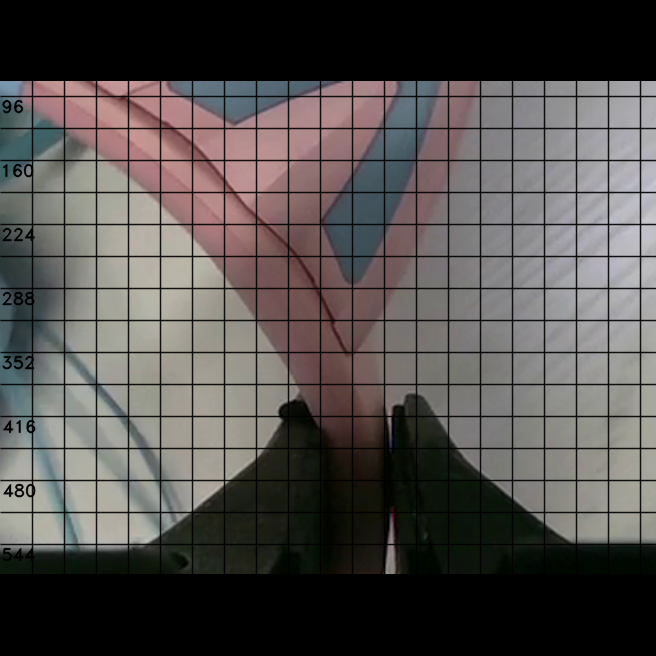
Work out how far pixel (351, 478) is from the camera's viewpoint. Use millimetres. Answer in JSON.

{"estimate_mm": 117}

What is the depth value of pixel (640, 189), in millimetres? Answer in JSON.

{"estimate_mm": 152}

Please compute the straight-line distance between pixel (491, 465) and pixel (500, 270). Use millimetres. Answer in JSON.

{"estimate_mm": 46}

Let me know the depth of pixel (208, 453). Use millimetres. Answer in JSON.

{"estimate_mm": 186}

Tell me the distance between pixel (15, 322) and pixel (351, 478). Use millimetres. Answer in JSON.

{"estimate_mm": 96}

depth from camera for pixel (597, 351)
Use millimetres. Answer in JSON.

{"estimate_mm": 166}

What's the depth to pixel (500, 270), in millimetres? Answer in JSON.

{"estimate_mm": 161}

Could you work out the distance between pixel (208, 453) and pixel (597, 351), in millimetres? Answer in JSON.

{"estimate_mm": 89}

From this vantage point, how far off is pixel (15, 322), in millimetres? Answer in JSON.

{"estimate_mm": 178}

